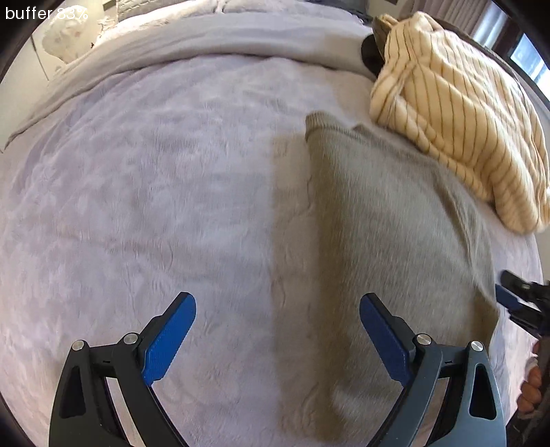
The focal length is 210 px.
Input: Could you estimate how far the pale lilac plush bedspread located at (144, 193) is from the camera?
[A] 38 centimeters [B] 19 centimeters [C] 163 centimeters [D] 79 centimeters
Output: B
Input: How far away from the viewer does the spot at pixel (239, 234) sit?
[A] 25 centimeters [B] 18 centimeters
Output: B
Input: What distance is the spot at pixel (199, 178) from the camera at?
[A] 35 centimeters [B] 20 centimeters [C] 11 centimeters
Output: B
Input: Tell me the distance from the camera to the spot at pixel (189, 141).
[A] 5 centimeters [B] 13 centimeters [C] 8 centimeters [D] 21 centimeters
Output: D
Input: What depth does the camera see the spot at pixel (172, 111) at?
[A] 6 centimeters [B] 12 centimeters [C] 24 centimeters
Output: C
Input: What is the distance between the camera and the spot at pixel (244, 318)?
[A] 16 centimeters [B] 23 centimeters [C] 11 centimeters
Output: A
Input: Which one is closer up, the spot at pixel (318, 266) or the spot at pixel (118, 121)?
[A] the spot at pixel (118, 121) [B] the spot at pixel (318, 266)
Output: B
